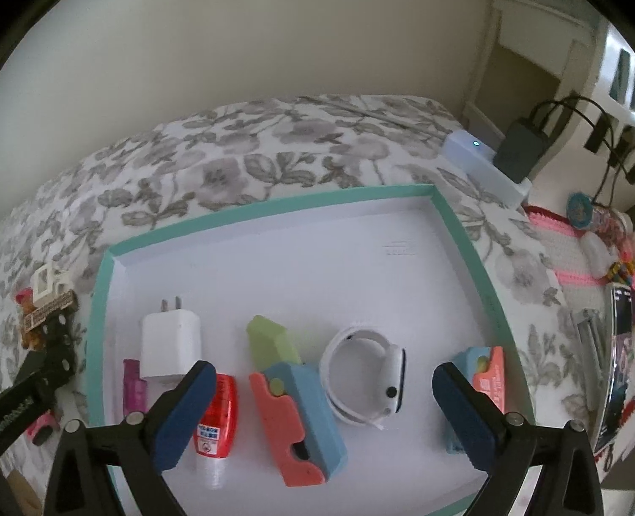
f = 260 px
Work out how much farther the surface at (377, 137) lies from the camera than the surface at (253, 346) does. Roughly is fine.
6 inches
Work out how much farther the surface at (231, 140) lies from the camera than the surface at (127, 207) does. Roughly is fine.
2 inches
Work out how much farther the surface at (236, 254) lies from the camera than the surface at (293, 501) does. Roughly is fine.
4 inches
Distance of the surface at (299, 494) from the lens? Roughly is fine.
4 inches
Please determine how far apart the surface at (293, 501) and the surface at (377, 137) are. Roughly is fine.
14 inches
